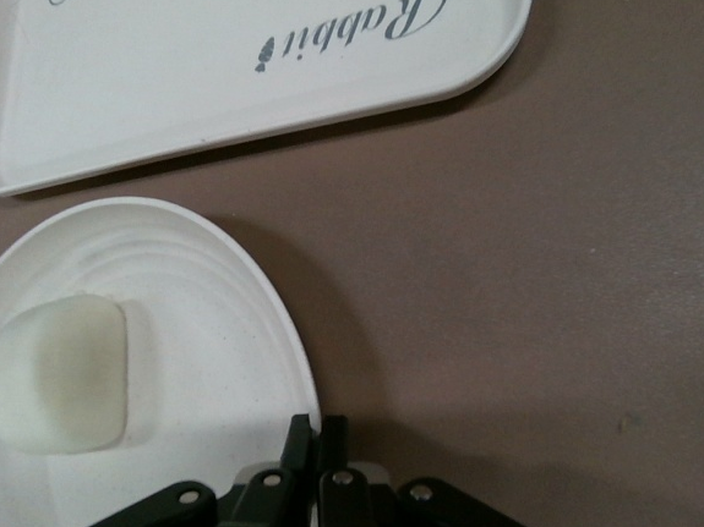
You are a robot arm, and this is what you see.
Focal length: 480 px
Question: whats closer to the camera the spot at pixel 311,379 or the spot at pixel 251,230
Answer: the spot at pixel 311,379

Question: Point to a bun, then give the depth in centimeters. If something is missing from the image, reply 'absent'.
Answer: 56,372, 17.1 cm

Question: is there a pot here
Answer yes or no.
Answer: no

Question: How far are the spot at pixel 423,232 and the plate @ 200,329 from each other? If something is missing from the image, reply 'absent'.
Answer: around 9.6 cm

